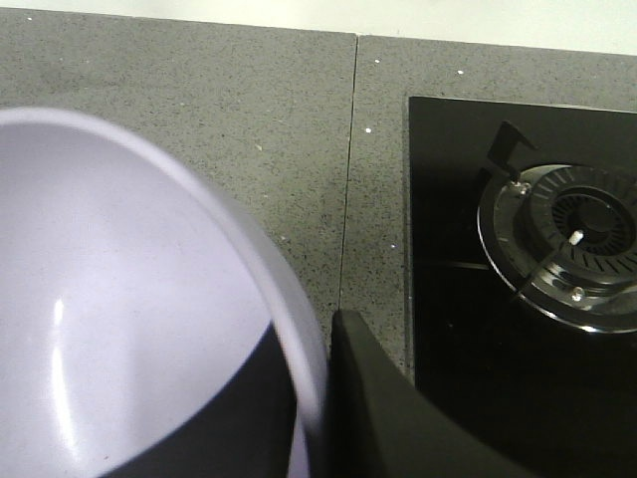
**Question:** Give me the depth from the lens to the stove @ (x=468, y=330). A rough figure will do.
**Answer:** 394 millimeters.

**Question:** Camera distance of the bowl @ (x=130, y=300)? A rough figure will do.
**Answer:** 157 millimeters.

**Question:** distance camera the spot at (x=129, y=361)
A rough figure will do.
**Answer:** 157 millimeters.

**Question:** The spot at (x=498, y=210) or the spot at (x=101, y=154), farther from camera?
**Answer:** The spot at (x=498, y=210).

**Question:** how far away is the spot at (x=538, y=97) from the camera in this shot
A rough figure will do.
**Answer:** 556 millimeters.

